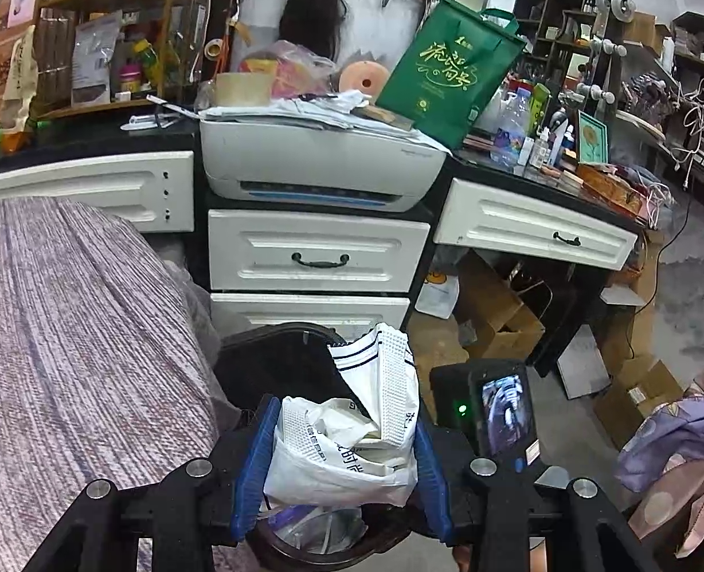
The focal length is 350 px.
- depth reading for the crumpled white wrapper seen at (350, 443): 9 centimeters.
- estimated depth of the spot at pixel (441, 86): 62 centimeters.
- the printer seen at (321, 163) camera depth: 54 centimeters.
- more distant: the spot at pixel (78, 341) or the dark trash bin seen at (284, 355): The dark trash bin seen at (284, 355).
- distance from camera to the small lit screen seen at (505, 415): 18 centimeters.
